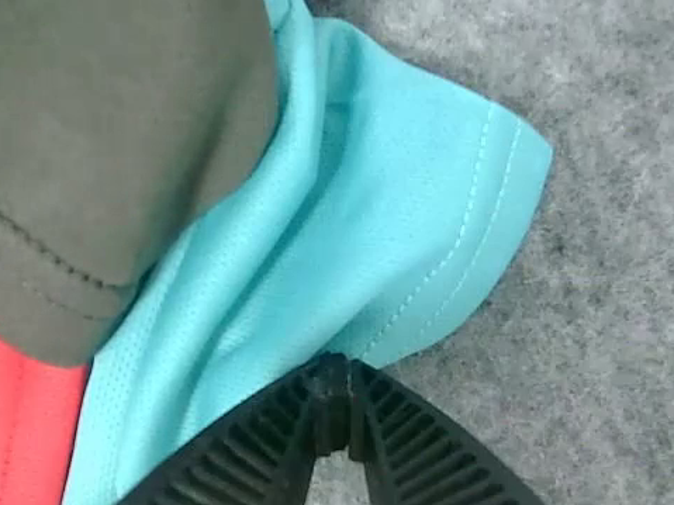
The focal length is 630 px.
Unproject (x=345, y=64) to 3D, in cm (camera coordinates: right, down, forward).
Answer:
(0.2, -3.6, 12.4)

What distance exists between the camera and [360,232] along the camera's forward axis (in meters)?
0.119

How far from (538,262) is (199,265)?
6.9 cm

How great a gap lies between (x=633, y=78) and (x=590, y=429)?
0.076 meters

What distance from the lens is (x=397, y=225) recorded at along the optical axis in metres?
0.117

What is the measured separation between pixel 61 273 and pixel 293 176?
0.040 meters

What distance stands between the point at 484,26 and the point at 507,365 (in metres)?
0.075

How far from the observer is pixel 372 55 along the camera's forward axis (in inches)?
4.85

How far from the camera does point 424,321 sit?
12.2cm

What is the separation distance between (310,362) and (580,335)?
2.25 inches

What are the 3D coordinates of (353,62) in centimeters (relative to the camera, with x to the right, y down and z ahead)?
(0.3, -3.7, 12.3)

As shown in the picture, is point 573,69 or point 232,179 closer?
point 232,179

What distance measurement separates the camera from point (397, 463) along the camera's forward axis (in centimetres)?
9.4

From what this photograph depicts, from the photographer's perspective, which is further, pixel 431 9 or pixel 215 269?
pixel 431 9

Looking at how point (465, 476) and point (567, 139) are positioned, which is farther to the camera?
point (567, 139)

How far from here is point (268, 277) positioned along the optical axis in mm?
124

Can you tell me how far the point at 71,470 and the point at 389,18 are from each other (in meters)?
0.113

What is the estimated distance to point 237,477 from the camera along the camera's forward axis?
0.297 ft

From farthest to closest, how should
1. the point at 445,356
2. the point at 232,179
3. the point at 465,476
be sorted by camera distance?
the point at 445,356
the point at 232,179
the point at 465,476

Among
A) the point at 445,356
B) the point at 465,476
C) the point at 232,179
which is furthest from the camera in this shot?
the point at 445,356

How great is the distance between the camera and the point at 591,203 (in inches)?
5.20

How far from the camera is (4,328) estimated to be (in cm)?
10.5

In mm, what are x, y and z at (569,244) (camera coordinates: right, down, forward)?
(49, -2, 132)
